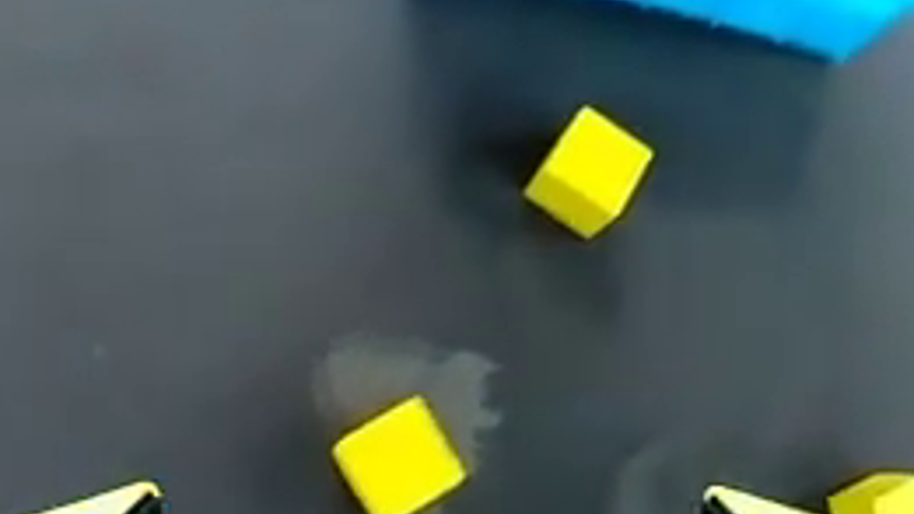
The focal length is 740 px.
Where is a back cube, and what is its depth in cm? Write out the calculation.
Location: (397, 466)
Edge pixels: (350, 493), (445, 434)
Apparent size = √((445 - 350)² + (493 - 434)²) = 112 px
True size ≈ 3.5 cm
Distance = focal length × true size / apparent size = 740 × 3.5 / 112 = 23.1 cm
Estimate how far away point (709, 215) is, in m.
0.285
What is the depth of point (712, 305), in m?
0.275
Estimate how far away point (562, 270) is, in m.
0.271
